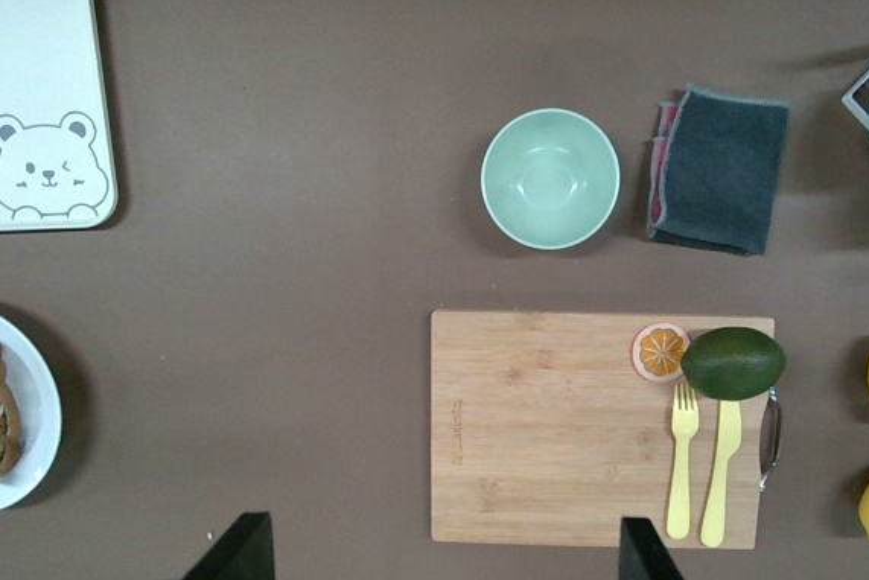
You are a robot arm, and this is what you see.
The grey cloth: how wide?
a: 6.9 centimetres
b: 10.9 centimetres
b
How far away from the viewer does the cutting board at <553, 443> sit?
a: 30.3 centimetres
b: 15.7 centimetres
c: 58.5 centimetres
c
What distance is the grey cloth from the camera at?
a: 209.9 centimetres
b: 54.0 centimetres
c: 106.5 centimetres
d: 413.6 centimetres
b
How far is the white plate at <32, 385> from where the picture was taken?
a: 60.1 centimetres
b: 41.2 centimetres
a
